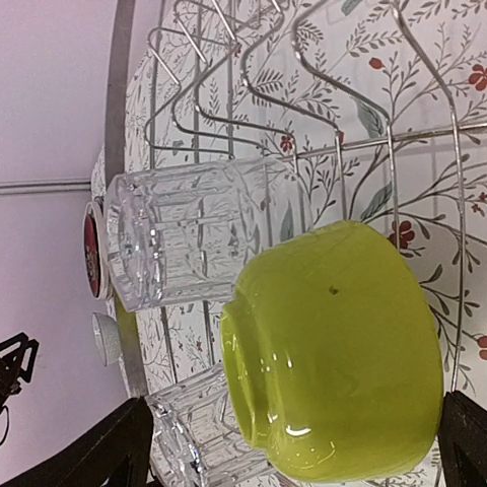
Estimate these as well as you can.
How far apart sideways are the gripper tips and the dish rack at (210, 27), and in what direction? 8 centimetres to the left
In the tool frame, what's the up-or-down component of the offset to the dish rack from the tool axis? 16 centimetres up
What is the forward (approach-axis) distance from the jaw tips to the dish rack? 30 centimetres
